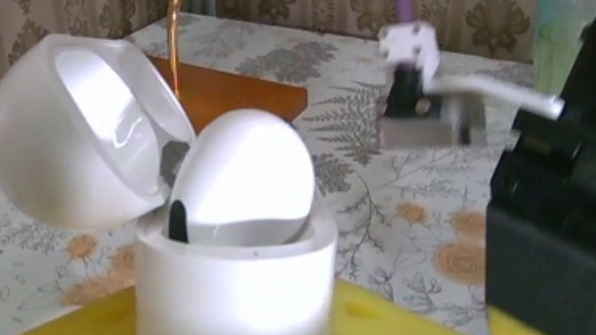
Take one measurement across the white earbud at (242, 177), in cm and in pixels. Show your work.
Actual span ≈ 1.4 cm
Edge pixels: (176, 177), (313, 177)
Span in the image = 313 - 176 = 137 px
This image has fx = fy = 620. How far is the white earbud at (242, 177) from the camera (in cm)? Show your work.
Distance = focal length * actual span / span in the image = 620 * 1.4 / 137 = 6.3 cm
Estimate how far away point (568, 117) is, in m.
0.227
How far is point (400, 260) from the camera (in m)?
0.379
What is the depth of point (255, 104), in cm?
54.4
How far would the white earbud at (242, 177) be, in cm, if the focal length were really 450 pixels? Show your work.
Distance = focal length * actual span / span in the image = 450 * 1.4 / 137 = 4.6 cm
